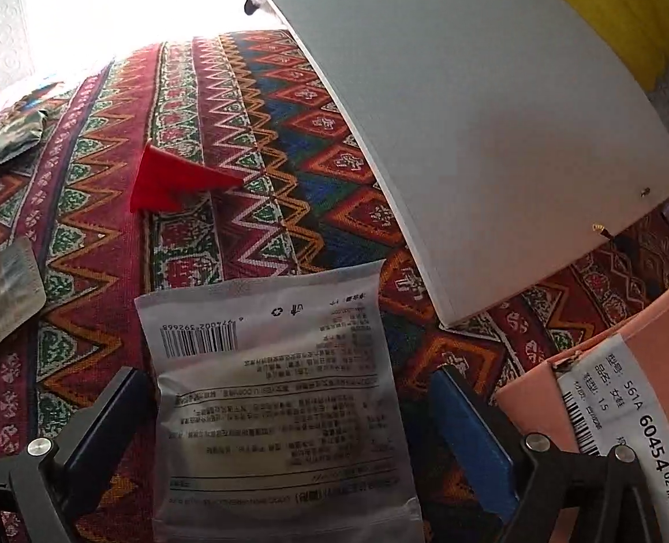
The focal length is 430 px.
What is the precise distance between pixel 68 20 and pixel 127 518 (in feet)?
1.777

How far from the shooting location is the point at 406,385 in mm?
132

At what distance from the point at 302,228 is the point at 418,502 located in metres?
0.127

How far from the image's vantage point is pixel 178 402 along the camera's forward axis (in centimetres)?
10.7

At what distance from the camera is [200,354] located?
0.118 metres

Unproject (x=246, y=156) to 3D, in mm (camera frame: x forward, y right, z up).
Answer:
(207, -50, 67)

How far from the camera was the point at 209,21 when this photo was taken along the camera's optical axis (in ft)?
1.268

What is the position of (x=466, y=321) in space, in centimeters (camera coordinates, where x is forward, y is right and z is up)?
(15.0, 5.5, -2.0)

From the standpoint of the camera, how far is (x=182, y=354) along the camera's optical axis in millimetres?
117

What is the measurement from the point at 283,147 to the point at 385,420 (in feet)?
0.541

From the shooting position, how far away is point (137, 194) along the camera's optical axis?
0.166m

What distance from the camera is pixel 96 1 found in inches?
12.32

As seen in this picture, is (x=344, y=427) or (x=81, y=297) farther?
(x=81, y=297)

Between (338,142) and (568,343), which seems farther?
(338,142)

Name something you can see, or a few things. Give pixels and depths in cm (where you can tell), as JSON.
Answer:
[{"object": "red cone", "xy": [175, 180], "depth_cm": 17.4}, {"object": "white board", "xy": [458, 111]}, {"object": "clear printed plastic packet", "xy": [279, 422]}]

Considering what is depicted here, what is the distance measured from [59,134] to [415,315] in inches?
10.81

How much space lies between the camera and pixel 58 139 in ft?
0.686
